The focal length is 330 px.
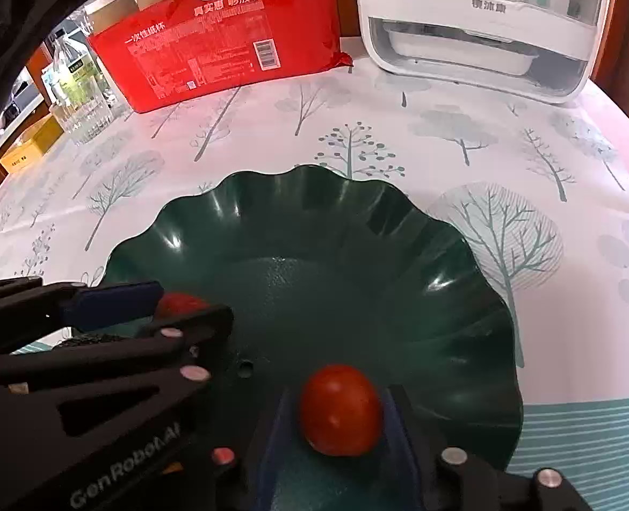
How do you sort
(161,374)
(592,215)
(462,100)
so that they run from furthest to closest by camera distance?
(462,100) > (592,215) > (161,374)

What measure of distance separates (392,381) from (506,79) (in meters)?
0.342

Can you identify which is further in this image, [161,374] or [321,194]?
[321,194]

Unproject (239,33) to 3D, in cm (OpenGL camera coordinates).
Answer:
(-8.3, 24.6, -29.2)

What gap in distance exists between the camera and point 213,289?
0.582 feet

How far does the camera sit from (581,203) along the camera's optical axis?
0.186 meters

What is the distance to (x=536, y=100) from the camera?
0.276 metres

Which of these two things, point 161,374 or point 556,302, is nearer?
point 161,374

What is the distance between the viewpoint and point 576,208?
184 mm

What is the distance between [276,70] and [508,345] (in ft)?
1.190

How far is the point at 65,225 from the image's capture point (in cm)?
27.3

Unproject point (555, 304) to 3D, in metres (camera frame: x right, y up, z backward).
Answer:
(0.135, -0.022, -0.147)

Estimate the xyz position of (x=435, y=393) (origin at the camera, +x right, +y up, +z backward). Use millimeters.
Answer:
(51, -57, -122)

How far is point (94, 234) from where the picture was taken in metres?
0.249

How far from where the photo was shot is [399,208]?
0.558 ft

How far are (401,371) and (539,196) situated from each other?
6.56 inches

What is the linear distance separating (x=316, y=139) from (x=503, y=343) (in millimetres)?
208

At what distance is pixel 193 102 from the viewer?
0.361 metres

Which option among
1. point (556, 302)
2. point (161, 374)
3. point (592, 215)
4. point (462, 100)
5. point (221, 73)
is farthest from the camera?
point (221, 73)

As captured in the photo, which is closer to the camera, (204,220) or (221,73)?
(204,220)

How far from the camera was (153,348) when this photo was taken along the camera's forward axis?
0.084 meters

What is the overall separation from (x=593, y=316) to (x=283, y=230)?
19.3 centimetres

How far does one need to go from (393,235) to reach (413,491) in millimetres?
127
